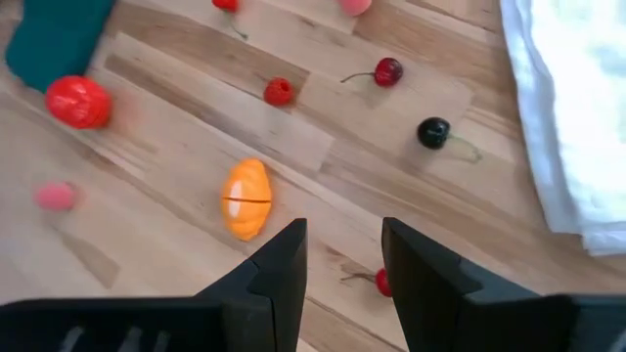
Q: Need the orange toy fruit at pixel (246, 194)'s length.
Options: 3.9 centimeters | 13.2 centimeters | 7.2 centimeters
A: 7.2 centimeters
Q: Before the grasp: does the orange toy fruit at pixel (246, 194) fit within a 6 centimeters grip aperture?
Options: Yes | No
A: Yes
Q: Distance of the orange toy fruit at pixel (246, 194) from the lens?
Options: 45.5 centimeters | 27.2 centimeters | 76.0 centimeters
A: 27.2 centimeters
